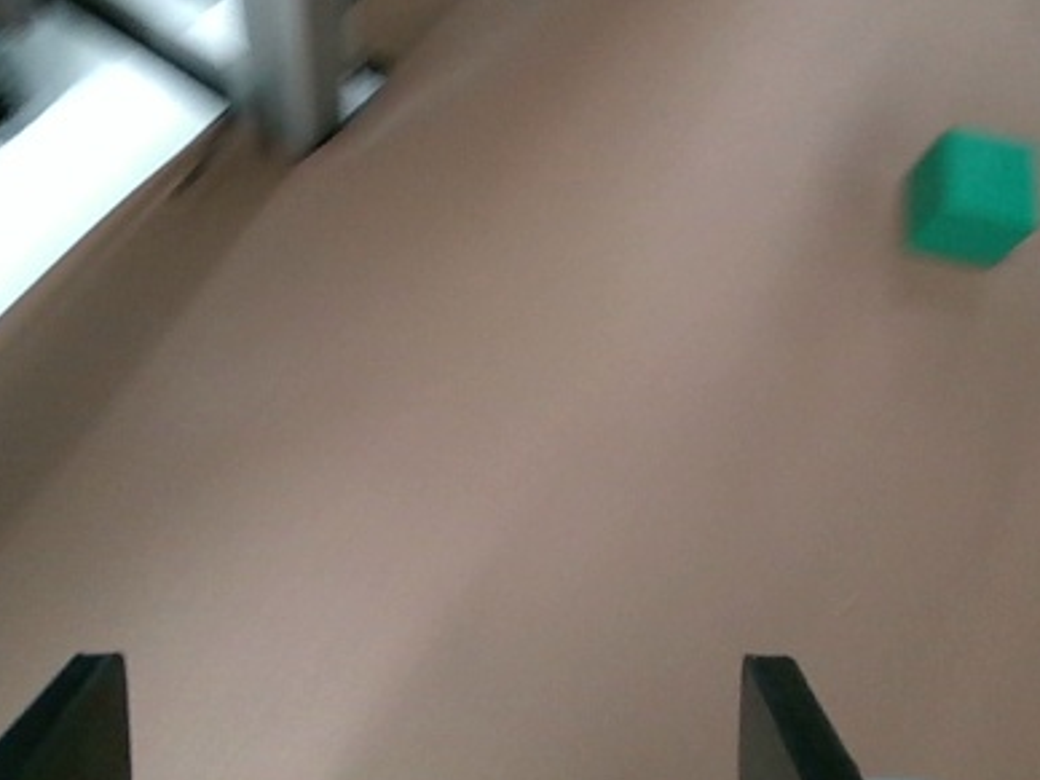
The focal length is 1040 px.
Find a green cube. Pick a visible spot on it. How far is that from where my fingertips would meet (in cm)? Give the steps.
Where the fingertips would meet: pixel (439, 678), depth ≈ 16.4 cm
Green cube: pixel (974, 191), depth ≈ 52.2 cm
Forward = object depth - fingertip depth = 52.2 - 16.4 = 35.8 cm
Right of the fingertips ≈ 24.7 cm
Down from the fingertips ≈ -10.9 cm
Straight-line distance = sqrt(forward^2 + right^2 + down^2) = sqrt(35.8^2 + 24.7^2 + (-10.9)^2) = 44.8 cm
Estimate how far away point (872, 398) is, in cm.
51.1
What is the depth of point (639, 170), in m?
0.550
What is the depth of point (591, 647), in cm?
44.1
